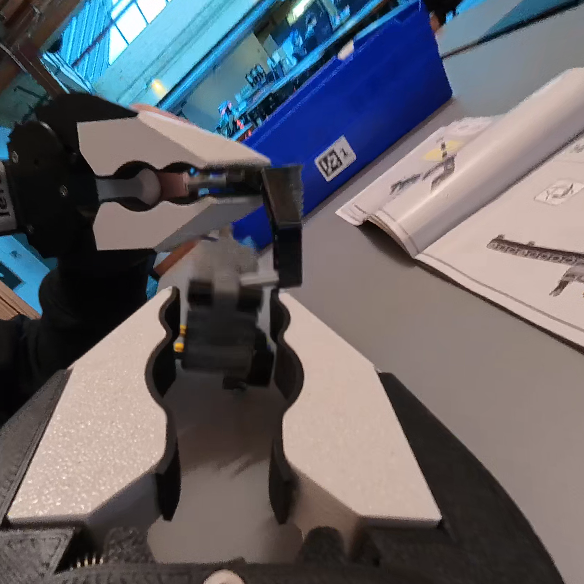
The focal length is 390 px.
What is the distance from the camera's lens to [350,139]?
0.471 metres

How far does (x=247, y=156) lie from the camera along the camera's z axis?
0.556ft

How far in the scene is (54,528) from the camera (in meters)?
0.052

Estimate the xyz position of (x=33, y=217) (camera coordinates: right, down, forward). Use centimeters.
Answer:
(-15.3, -4.4, 20.9)

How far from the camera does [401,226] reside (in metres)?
0.267

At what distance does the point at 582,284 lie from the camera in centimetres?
18.2

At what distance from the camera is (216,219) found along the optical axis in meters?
0.179

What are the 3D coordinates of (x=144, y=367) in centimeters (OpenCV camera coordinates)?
(-3.6, 1.8, 8.7)

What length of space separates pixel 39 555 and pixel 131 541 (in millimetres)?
13

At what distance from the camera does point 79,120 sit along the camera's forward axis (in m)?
0.185

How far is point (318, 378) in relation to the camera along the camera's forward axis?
0.091 m

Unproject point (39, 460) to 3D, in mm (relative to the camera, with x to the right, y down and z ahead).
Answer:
(-46, 31, 61)

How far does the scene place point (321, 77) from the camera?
24.49 inches
